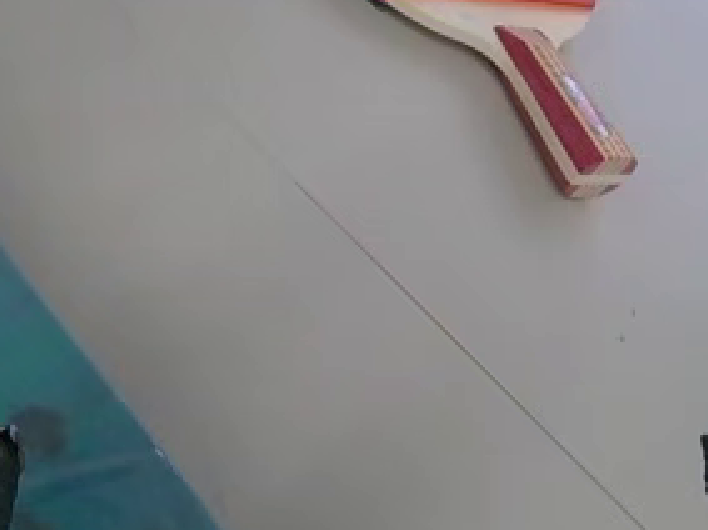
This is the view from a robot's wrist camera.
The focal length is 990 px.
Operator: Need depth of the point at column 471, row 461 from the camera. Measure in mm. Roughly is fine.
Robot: 311
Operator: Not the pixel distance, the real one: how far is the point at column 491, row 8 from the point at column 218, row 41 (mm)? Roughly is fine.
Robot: 140
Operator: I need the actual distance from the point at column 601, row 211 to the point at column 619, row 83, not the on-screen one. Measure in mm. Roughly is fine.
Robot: 97
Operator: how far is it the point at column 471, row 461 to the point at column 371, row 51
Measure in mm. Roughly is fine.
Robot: 179
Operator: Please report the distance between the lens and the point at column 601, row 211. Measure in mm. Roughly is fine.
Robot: 423
